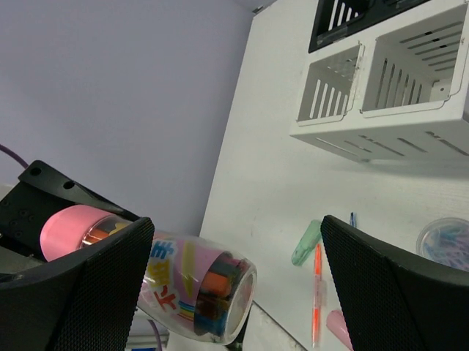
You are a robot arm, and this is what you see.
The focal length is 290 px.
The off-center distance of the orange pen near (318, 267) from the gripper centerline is 118mm right.
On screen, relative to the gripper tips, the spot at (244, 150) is higher.
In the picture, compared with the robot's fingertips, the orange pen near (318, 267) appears lower.
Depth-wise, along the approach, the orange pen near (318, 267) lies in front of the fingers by 93mm.
